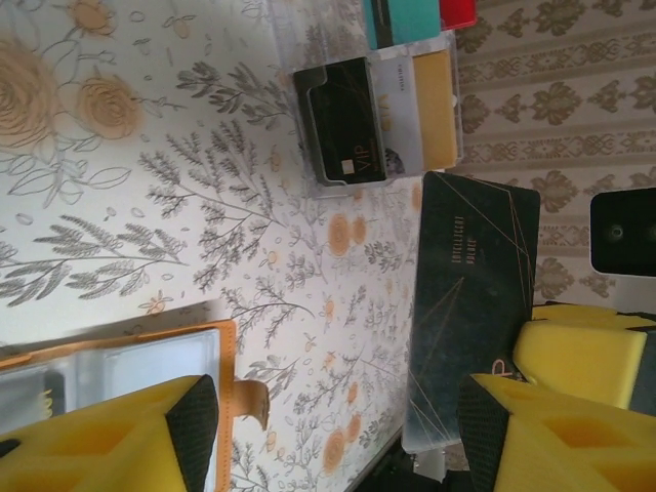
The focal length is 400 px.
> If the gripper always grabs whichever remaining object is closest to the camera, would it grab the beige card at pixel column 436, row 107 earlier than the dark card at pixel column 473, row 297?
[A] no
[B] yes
A
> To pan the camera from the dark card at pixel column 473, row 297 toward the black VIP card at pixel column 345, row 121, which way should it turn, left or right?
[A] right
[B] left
B
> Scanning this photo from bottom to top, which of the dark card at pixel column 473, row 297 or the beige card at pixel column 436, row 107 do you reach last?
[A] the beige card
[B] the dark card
A
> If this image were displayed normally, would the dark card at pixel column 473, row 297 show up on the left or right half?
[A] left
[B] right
B
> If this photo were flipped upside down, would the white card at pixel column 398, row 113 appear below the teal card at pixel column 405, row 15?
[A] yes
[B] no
B
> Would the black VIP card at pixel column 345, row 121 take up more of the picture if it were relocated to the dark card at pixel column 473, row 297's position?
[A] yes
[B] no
A
